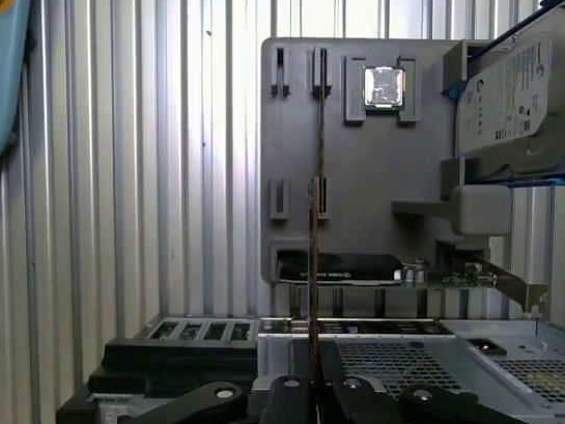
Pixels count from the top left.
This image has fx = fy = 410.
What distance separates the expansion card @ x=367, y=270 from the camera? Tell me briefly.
Maybe 293 millimetres.
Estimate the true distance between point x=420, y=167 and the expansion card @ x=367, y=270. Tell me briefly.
Roughly 123 millimetres in a straight line.
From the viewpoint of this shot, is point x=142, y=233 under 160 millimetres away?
No
